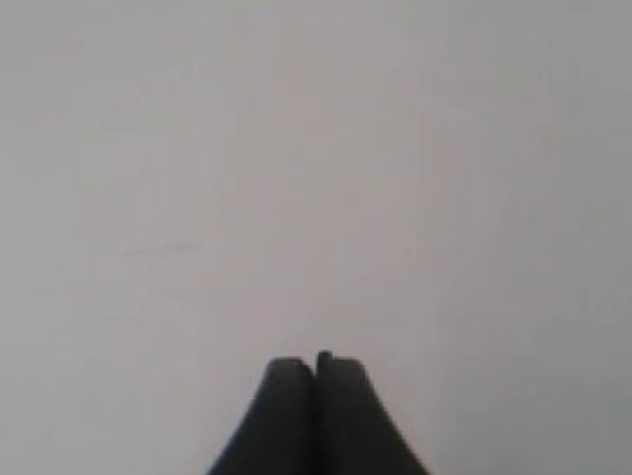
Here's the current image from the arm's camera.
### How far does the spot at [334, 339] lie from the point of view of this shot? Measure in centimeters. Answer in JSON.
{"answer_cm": 25.1}

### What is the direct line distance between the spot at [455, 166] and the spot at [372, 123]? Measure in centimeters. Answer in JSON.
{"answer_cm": 3.5}

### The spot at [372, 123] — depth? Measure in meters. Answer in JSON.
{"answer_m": 0.308}

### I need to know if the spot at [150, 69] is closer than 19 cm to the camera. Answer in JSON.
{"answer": false}

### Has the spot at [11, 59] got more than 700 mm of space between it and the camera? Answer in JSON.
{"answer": false}

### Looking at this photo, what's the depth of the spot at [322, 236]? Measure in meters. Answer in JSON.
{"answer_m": 0.275}

